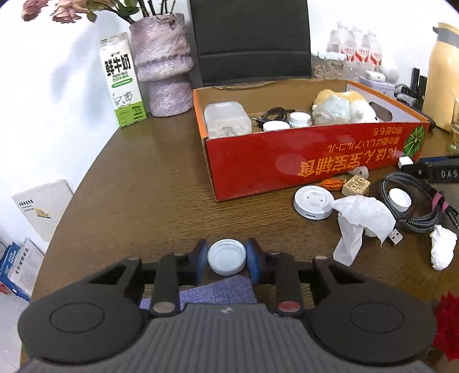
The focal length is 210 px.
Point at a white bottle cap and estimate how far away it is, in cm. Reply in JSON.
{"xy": [227, 260], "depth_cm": 14.5}
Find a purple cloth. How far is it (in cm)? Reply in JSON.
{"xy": [218, 290], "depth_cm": 13.9}
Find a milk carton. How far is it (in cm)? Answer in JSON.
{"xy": [122, 80], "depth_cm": 40.0}
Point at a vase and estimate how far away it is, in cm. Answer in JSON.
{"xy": [163, 66], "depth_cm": 37.5}
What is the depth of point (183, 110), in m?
0.460
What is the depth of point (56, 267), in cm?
16.7
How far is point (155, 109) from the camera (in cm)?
45.4
